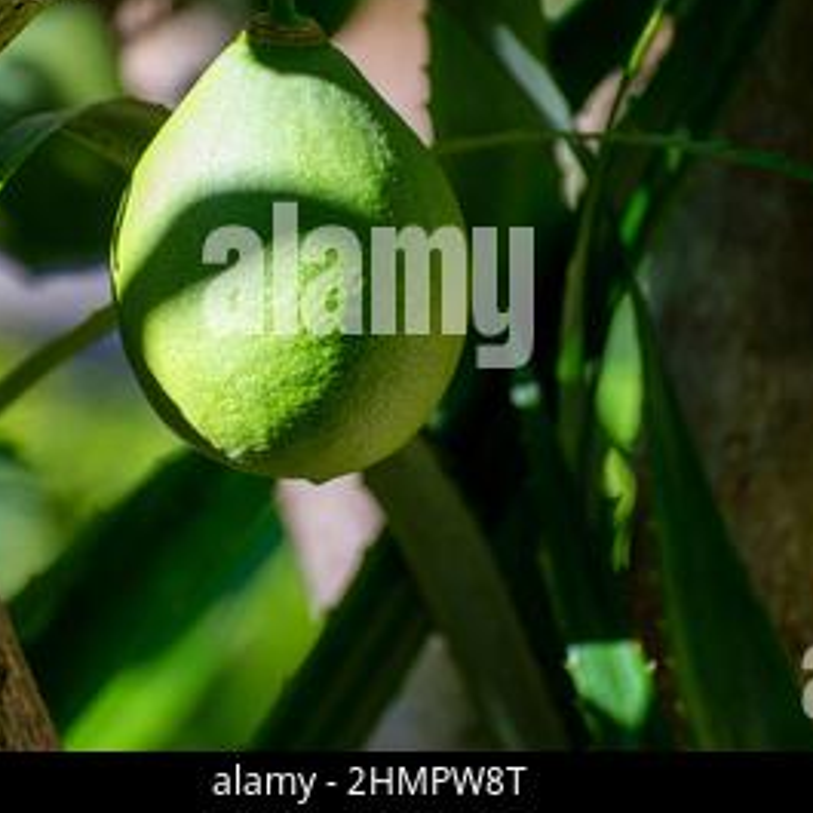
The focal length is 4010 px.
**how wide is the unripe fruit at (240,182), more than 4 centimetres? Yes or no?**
Yes

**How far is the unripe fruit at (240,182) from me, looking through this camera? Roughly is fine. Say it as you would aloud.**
Ninety-six centimetres

